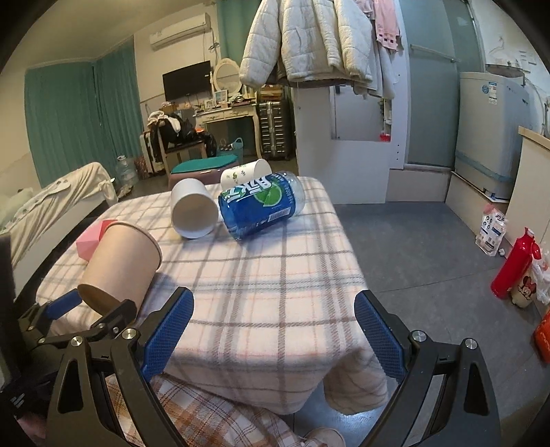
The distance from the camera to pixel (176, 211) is 27.3 cm.
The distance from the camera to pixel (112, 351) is 5.2 cm.
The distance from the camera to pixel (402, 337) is 6.5 cm.
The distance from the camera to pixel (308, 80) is 85.0 cm.
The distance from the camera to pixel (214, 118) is 210.3 cm.
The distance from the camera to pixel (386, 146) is 112.6 cm.
